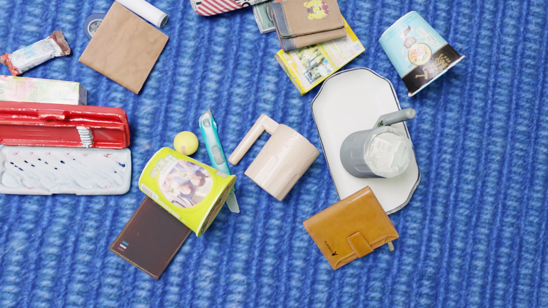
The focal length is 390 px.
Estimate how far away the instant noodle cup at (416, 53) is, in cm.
69.5
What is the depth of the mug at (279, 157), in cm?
66.1
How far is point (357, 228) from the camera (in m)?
0.660
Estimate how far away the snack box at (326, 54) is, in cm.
69.9
